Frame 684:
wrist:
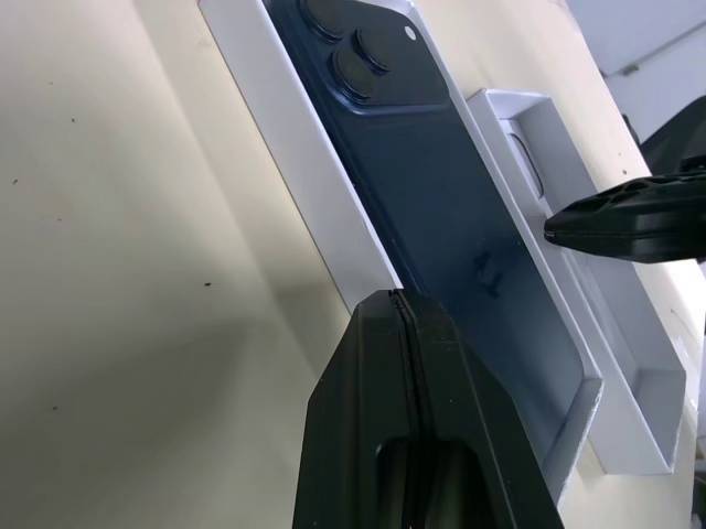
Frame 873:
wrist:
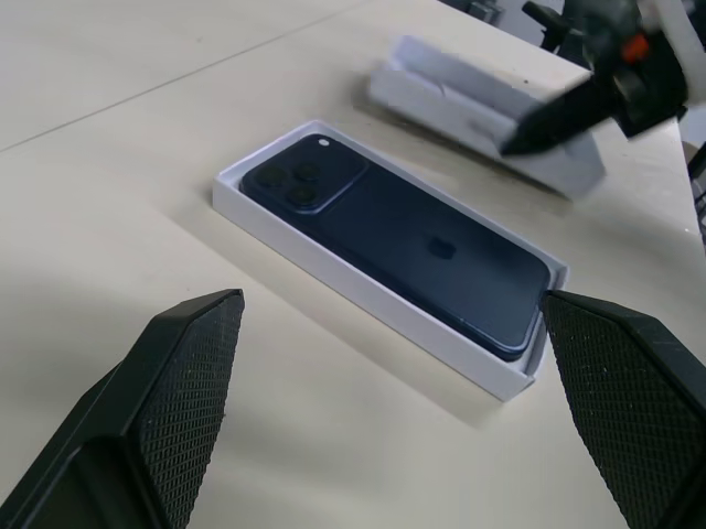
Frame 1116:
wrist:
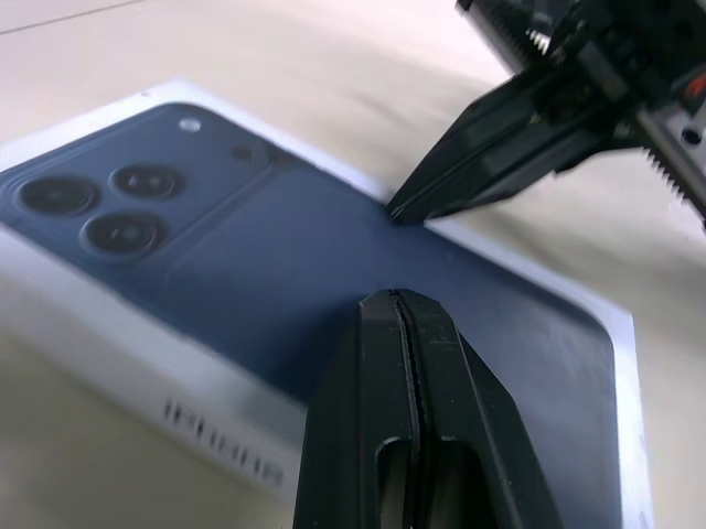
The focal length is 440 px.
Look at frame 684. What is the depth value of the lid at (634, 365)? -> From the lens, the lid at (634, 365) is about 27.2 cm away.
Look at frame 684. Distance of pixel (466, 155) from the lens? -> The camera sees pixel (466, 155) at a depth of 17.0 cm.
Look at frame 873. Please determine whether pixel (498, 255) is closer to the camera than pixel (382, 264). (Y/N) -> N.
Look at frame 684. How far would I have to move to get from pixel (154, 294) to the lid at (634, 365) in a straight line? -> The direct distance between pixel (154, 294) and the lid at (634, 365) works out to 28.9 cm.
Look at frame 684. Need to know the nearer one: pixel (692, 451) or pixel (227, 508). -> Between pixel (692, 451) and pixel (227, 508), the one that comes first in depth is pixel (227, 508).
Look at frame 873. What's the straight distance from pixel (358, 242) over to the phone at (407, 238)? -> The segment joining pixel (358, 242) and the phone at (407, 238) has a length of 2.8 cm.
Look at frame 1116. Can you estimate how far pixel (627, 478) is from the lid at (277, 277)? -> The estimated distance from pixel (627, 478) to the lid at (277, 277) is 9.6 cm.
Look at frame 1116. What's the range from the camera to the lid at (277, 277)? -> From where the picture was taken, the lid at (277, 277) is about 10.9 cm away.
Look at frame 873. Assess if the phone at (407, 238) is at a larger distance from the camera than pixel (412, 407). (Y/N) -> Y.
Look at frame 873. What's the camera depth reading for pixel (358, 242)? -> Pixel (358, 242) has a depth from the camera of 20.3 cm.
